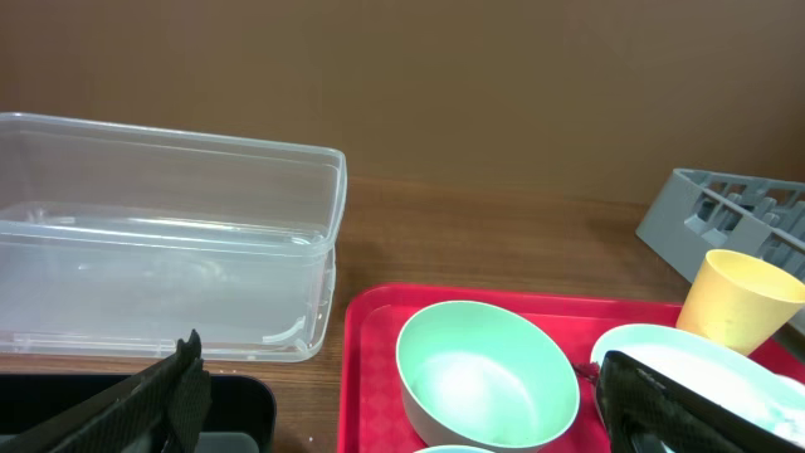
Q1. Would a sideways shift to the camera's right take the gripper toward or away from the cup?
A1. Toward

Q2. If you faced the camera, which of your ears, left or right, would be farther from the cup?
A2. Right

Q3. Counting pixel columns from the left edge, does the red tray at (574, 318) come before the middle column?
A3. No

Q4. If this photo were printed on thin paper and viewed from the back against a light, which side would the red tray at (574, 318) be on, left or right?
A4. Left

